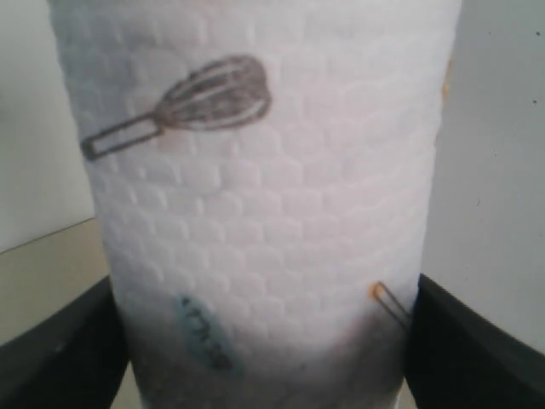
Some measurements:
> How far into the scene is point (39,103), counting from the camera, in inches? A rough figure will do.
The depth is 22 in.
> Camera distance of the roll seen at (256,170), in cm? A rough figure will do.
I'd estimate 6 cm.
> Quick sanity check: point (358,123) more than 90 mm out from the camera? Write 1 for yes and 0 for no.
0
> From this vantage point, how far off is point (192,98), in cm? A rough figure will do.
Roughly 6 cm from the viewpoint.
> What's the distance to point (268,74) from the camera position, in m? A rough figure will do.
Estimated at 0.06 m.
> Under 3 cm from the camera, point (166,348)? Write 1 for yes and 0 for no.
0
